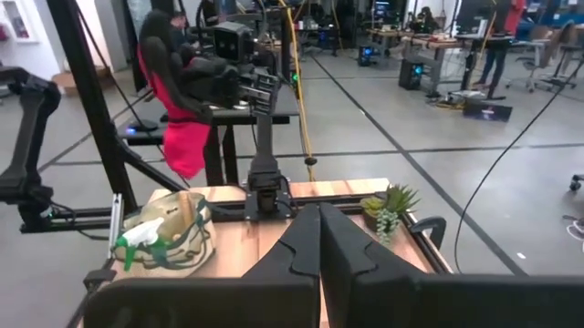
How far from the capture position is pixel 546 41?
5.00m

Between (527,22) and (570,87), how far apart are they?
4.455 feet

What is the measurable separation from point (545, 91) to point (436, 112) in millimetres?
2503

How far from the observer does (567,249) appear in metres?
1.88

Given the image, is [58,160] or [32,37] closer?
[58,160]

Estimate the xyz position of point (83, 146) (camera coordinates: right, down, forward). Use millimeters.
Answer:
(-2324, -217, 3310)

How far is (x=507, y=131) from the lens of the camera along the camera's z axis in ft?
11.68

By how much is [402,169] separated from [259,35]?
2584mm

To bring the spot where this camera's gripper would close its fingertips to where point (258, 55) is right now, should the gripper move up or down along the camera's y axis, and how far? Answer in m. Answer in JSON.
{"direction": "up", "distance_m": 0.206}

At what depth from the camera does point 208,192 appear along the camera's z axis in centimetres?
92.1

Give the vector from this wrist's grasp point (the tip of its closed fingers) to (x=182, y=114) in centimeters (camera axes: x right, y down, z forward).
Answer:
(-14.0, -8.0, 24.8)

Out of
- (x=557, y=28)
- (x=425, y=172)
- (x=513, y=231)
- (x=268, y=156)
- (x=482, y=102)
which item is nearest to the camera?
(x=268, y=156)

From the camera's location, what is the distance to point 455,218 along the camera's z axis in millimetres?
2153

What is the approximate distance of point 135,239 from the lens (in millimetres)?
516

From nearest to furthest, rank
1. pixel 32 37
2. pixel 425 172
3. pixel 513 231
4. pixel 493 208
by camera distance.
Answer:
pixel 513 231 → pixel 493 208 → pixel 425 172 → pixel 32 37

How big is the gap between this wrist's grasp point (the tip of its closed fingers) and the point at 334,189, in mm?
836

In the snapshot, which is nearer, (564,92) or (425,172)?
(425,172)

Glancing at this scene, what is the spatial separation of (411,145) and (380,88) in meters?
2.44

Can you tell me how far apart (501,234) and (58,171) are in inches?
147.63

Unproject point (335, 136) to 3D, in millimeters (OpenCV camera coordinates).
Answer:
(543, -346, 3509)

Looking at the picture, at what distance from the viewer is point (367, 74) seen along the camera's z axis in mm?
6249

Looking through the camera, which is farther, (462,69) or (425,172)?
(462,69)

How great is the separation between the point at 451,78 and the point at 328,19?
3029 millimetres

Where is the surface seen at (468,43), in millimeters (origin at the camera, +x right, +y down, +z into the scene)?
(2580, -1761, 4218)

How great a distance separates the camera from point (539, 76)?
5.33 metres

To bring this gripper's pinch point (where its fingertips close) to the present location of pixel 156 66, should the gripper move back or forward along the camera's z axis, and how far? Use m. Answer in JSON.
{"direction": "forward", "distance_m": 0.210}

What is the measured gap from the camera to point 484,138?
3.38 metres
